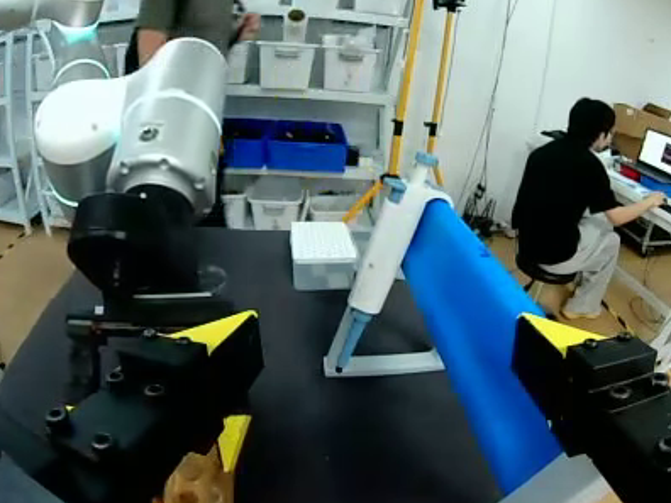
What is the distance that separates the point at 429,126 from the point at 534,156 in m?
0.670

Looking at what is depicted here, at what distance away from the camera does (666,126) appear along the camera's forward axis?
2.085 meters

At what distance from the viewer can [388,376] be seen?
44.6cm

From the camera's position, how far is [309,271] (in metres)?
0.583

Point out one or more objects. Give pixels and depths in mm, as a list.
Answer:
- pipette (390, 248): 284 mm

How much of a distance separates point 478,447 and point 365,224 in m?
1.864

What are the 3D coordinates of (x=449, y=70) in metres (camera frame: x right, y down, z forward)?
(0.742, -1.196, 2.065)

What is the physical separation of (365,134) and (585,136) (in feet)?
4.803

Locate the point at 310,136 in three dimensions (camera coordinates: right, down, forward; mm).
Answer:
(-158, -686, 2075)

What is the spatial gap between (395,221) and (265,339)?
0.306 meters

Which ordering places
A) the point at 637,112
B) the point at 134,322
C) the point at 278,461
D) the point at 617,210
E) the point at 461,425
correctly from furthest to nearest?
the point at 637,112, the point at 617,210, the point at 461,425, the point at 278,461, the point at 134,322

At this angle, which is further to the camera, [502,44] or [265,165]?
[502,44]

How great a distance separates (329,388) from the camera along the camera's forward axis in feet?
1.397

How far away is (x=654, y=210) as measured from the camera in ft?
3.735

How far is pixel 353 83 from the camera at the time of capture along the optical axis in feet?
5.443

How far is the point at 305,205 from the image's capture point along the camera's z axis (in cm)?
207.1

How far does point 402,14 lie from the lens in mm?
1503

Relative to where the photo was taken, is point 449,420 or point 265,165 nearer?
point 449,420
